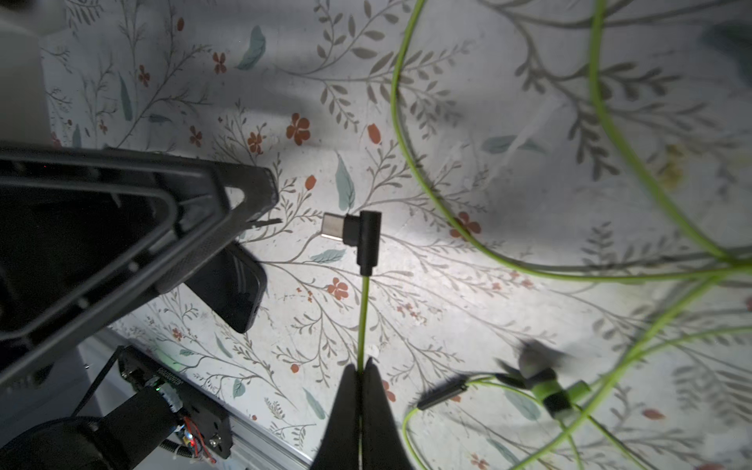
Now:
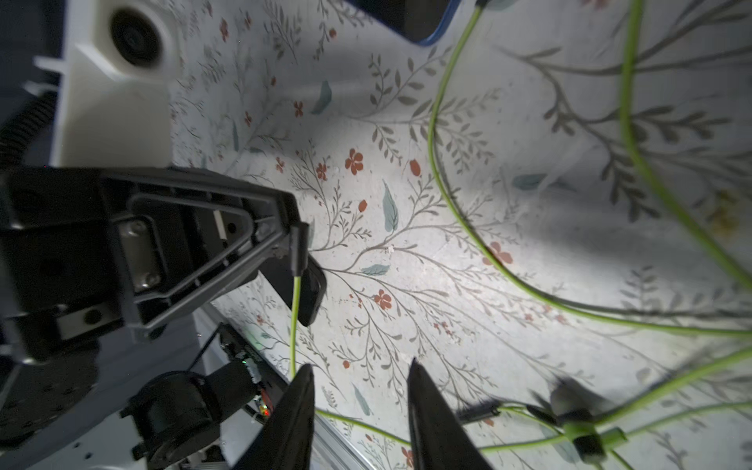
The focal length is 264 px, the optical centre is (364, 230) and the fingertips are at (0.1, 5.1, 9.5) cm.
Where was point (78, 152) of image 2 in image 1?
out of view
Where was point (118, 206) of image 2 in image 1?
out of view
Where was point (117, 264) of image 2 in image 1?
out of view
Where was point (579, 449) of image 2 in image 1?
[549, 408]
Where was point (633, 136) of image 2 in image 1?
[600, 93]
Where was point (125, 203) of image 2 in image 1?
out of view
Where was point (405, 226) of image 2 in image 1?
[363, 203]
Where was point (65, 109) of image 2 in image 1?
out of view
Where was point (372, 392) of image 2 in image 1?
[327, 393]
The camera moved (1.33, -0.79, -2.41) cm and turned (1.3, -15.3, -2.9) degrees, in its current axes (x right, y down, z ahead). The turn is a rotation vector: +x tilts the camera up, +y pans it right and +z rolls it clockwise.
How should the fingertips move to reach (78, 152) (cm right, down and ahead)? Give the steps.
Same point in image 1: out of view, so can't triangulate
Depth ≈ 10.1 cm
Right of the camera ≈ -11.0 cm
Down from the camera ≈ -2.8 cm
Offset = (right, down, depth) − fingertips = (-11.0, -2.8, 10.1) − (0.1, 5.1, 9.5) = (-11.1, -7.9, 0.6) cm
Between the fingers? no
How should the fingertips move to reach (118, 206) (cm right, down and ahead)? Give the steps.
Same point in image 1: out of view, so can't triangulate
Depth ≈ 9.9 cm
Right of the camera = (x − centre x) × depth ÷ focal length = (118 − 364) × 9.9 ÷ 264 = -9.2 cm
Down from the camera = (y − centre y) × depth ÷ focal length = (206 − 230) × 9.9 ÷ 264 = -0.9 cm
Offset = (right, down, depth) − fingertips = (-9.2, -0.9, 9.9) − (0.1, 5.1, 9.5) = (-9.3, -6.0, 0.4) cm
Between the fingers? no
